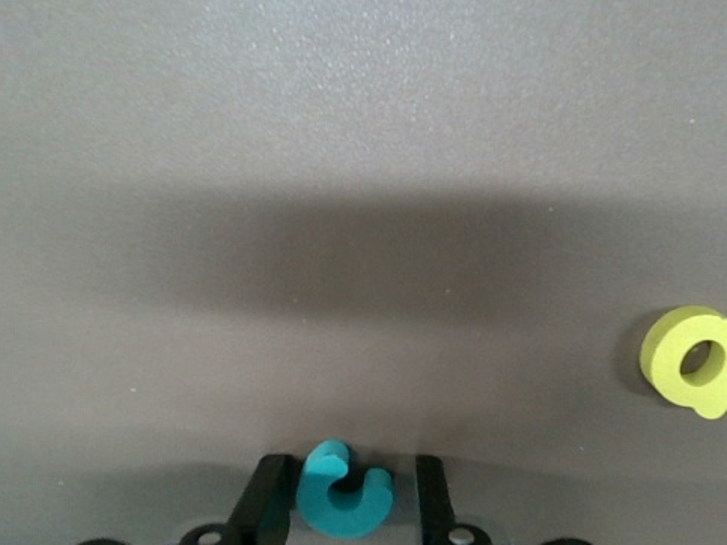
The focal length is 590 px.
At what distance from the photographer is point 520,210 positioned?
0.138 metres

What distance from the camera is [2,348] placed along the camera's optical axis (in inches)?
5.99

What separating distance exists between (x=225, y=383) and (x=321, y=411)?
0.026 m

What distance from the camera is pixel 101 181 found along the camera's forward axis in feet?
0.462

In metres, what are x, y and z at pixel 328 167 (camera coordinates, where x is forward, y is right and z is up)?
(0.138, -0.008, 0.025)

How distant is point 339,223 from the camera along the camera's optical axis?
5.54 inches

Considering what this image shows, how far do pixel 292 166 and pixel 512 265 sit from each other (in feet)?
0.190

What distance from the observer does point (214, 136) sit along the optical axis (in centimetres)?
13.7

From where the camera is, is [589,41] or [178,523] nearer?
[589,41]

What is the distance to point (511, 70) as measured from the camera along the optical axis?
131mm

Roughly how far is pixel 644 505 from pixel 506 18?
5.16 inches

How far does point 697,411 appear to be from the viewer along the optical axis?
0.464ft

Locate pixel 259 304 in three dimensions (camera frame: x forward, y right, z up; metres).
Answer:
(0.146, -0.026, -0.008)

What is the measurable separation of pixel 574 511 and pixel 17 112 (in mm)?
173

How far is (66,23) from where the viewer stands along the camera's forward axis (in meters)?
0.132

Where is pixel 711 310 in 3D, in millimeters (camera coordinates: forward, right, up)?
(140, 86, -9)

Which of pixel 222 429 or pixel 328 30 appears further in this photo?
pixel 222 429

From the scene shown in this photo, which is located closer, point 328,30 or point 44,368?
point 328,30

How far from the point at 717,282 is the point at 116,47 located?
0.153 metres

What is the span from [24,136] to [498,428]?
0.450 ft

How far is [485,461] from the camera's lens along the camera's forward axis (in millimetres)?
154
